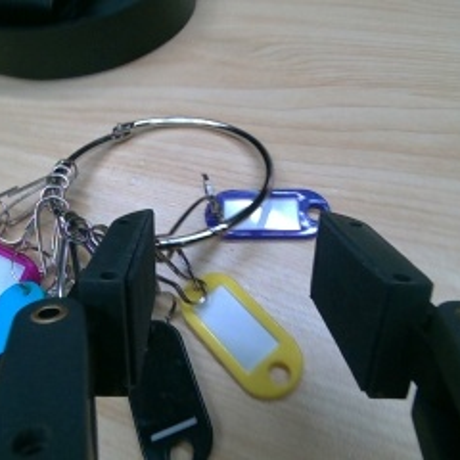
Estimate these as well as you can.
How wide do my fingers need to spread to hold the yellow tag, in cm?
2.2
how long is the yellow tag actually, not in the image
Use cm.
4.0
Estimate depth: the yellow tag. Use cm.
13.5
